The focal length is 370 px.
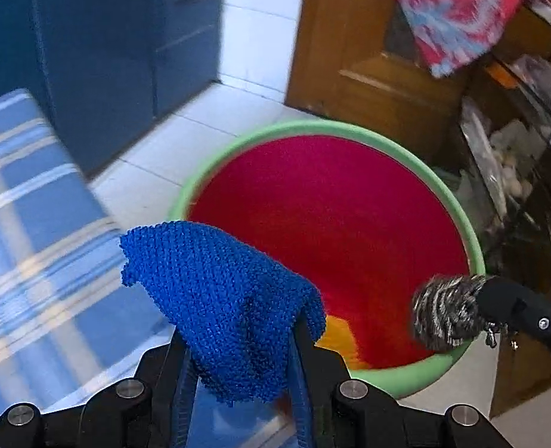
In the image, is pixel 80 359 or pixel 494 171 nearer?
pixel 80 359

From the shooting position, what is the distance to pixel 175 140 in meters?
1.144

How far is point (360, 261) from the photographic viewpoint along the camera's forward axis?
41.6cm

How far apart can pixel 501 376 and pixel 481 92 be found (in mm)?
724

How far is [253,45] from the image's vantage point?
4.117ft

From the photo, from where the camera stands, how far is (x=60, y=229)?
20.0 cm

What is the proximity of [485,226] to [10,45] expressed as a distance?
1.005 meters

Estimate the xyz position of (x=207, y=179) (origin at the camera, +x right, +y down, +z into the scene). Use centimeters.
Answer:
(-5.4, -3.6, 29.0)

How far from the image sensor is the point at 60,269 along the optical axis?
18.3 cm

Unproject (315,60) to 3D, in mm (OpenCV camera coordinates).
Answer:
(146, -563, 1179)

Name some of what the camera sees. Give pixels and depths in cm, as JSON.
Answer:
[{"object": "blue knitted cloth", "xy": [225, 305], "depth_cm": 9.7}, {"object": "scourer", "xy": [448, 311], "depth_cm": 18.0}, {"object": "bin", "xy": [216, 162], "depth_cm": 29.5}]

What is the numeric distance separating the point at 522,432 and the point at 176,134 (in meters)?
1.276

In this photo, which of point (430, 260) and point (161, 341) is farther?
point (430, 260)

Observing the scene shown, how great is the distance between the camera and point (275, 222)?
390 millimetres

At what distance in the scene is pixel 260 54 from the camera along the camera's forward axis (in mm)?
1271

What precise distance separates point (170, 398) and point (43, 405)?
0.111 metres

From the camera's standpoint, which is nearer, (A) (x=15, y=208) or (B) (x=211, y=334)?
(B) (x=211, y=334)

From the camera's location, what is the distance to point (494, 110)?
32.83 inches
